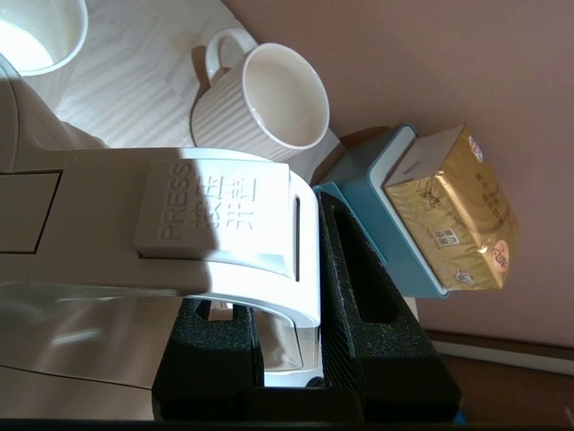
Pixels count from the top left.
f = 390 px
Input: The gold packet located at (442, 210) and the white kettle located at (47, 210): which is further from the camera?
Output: the gold packet
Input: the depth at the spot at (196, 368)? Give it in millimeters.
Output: roughly 71 millimeters
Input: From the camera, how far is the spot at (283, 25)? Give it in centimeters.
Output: roughly 41.0 centimeters
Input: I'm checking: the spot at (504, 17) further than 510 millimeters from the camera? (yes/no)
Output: no
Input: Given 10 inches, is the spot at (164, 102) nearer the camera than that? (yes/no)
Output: no
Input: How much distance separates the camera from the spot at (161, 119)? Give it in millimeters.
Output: roughly 348 millimeters
